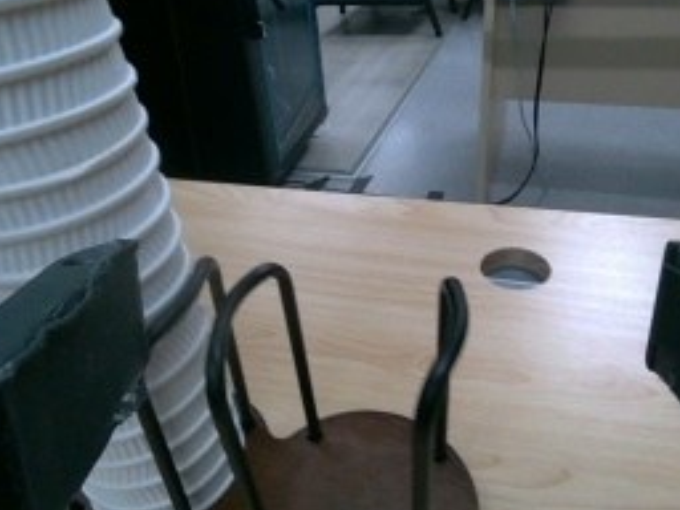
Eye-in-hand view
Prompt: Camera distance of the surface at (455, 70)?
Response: Approx. 2.70 metres

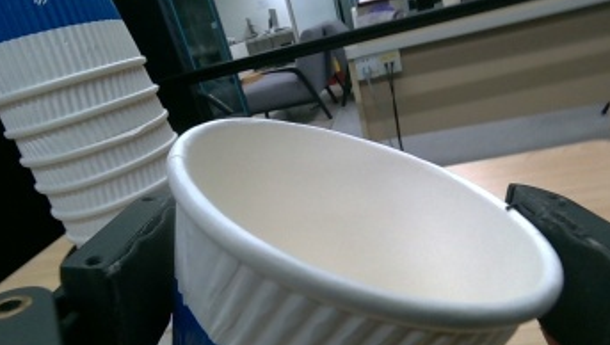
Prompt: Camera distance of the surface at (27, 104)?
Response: Approx. 0.18 metres

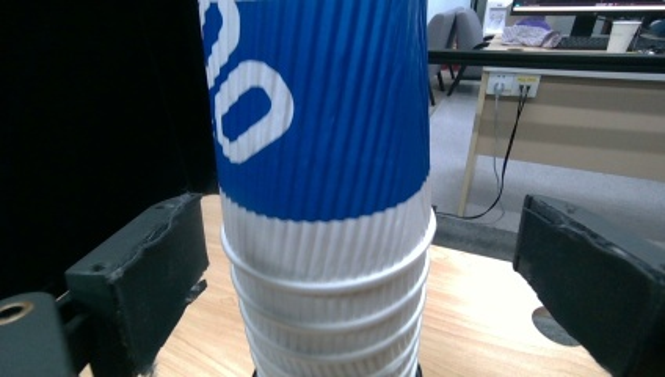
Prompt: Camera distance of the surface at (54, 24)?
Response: Approx. 0.91 metres

